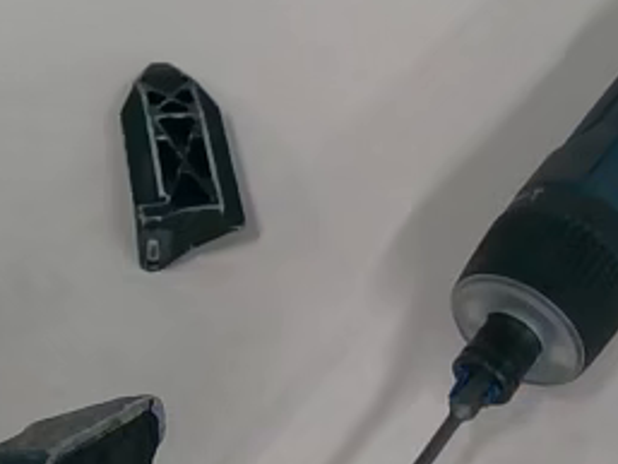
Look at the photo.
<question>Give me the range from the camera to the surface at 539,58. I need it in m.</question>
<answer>0.270</answer>
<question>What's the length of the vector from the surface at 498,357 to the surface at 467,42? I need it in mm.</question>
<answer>119</answer>
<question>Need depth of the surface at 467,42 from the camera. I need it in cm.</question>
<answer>27.4</answer>
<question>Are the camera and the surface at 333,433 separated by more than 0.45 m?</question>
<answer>No.</answer>
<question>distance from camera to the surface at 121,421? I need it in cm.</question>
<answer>9.0</answer>
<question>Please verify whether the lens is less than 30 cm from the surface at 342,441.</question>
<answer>Yes.</answer>
